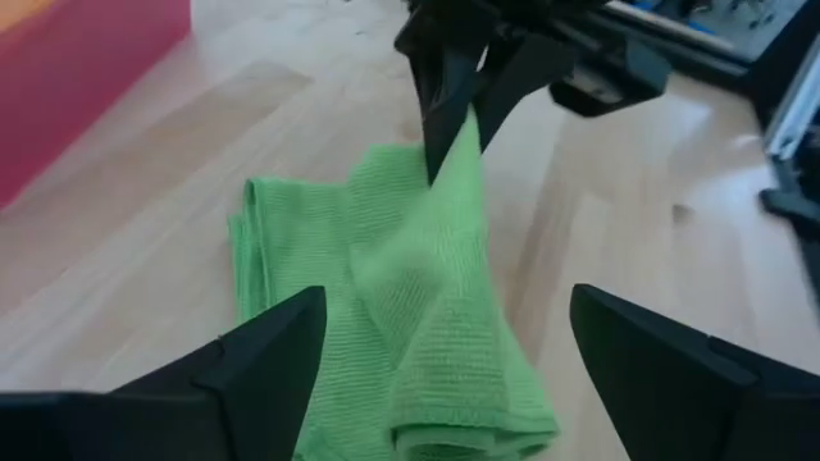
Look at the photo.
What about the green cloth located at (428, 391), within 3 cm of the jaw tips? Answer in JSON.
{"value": false}
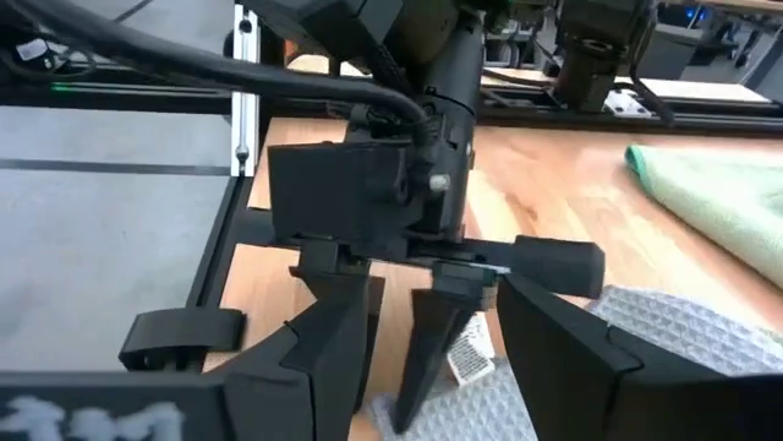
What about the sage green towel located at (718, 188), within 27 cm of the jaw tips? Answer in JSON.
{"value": false}
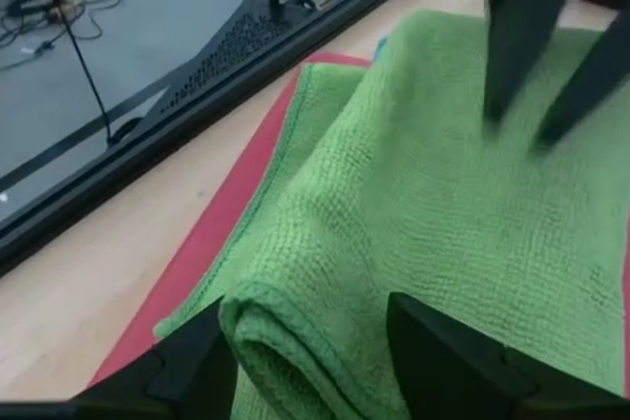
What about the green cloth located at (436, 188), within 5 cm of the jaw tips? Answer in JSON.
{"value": false}
